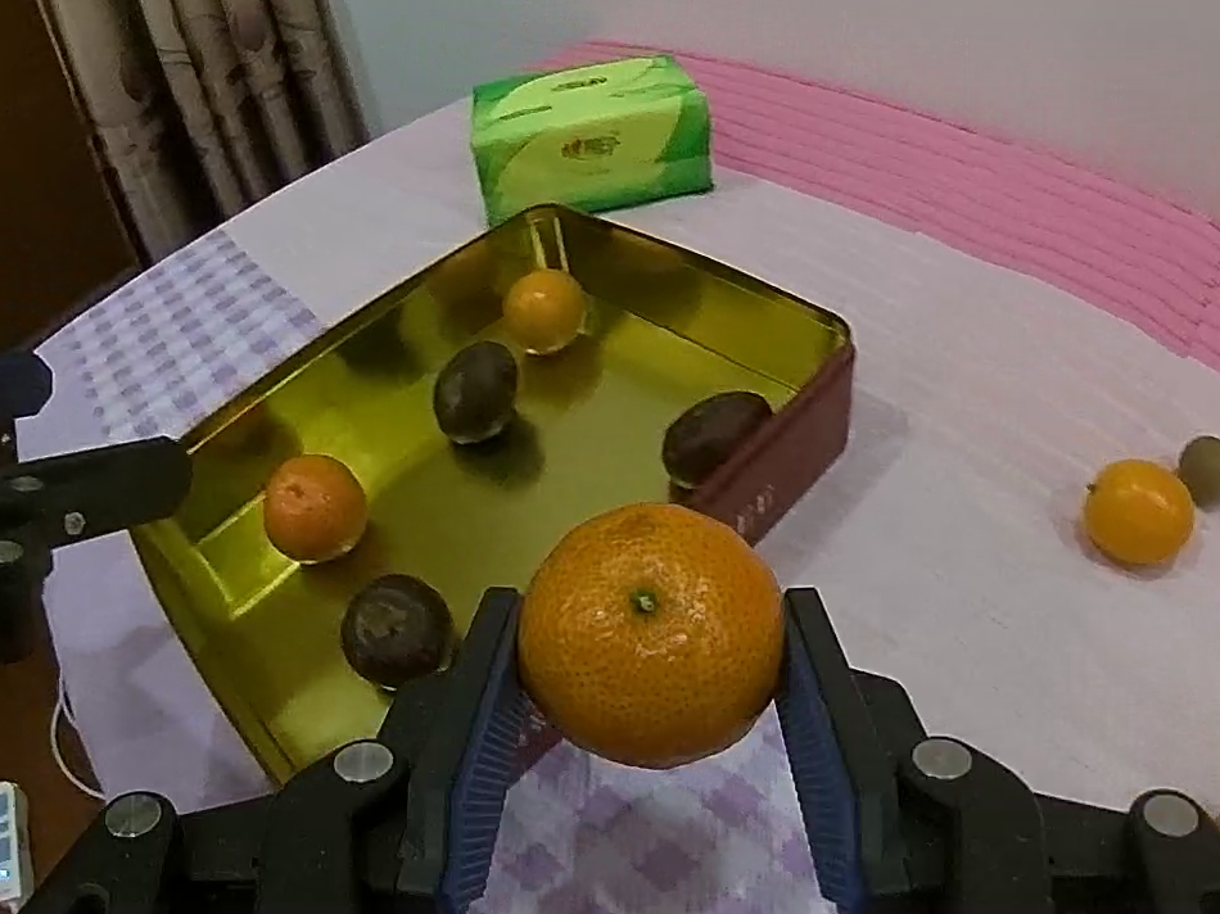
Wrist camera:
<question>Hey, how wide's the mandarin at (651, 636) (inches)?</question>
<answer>1.4 inches</answer>
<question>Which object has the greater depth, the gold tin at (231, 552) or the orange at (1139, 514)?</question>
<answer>The gold tin</answer>
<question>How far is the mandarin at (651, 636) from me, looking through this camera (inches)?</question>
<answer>3.9 inches</answer>
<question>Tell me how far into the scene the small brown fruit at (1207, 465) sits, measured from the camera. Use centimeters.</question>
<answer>23.9 centimeters</answer>
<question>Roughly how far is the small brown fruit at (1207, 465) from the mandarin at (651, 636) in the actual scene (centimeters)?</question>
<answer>25.1 centimeters</answer>
